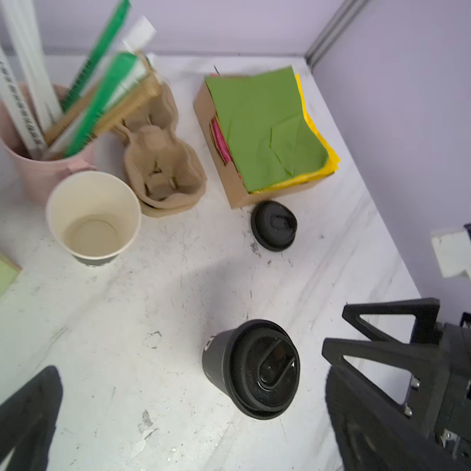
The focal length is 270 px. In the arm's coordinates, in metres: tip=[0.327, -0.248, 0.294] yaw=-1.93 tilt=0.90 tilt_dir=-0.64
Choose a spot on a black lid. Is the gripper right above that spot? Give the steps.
Black lid: pixel (273, 219)
Going straight down, the gripper lands at: (123, 358)
Error right in the image ≈ 0.233 m
Error up in the image ≈ 0.203 m
Image right, in the arm's axes = (cos(yaw), sin(yaw)) = (cos(-1.93), sin(-1.93)) = (-0.352, -0.936)
Image up, in the arm's axes = (-sin(yaw), cos(yaw)) = (0.936, -0.352)
Move = error right * image right + error up * image up = 0.233 * (-0.352, -0.936) + 0.203 * (0.936, -0.352) = (0.108, -0.290) m
Target = tip + move = (0.327, -0.248) + (0.108, -0.290) = (0.435, -0.538) m
Distance to move = sqrt(0.108^2 + (-0.290)^2) = 0.309 m
Lined up (within 0.02 m)? 0.309 >= 0.02, so no
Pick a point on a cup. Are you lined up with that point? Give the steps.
Cup: pixel (92, 203)
Going straight down, the gripper lands at: (123, 358)
Error right in the image ≈ -0.057 m
Error up in the image ≈ 0.167 m
Image right, in the arm's axes = (cos(yaw), sin(yaw)) = (cos(-1.93), sin(-1.93)) = (-0.352, -0.936)
Image up, in the arm's axes = (-sin(yaw), cos(yaw)) = (0.936, -0.352)
Move = error right * image right + error up * image up = -0.057 * (-0.352, -0.936) + 0.167 * (0.936, -0.352) = (0.176, -0.005) m
Target = tip + move = (0.327, -0.248) + (0.176, -0.005) = (0.503, -0.253) m
Distance to move = sqrt(0.176^2 + (-0.005)^2) = 0.176 m
Lined up (within 0.02 m)? 0.176 >= 0.02, so no
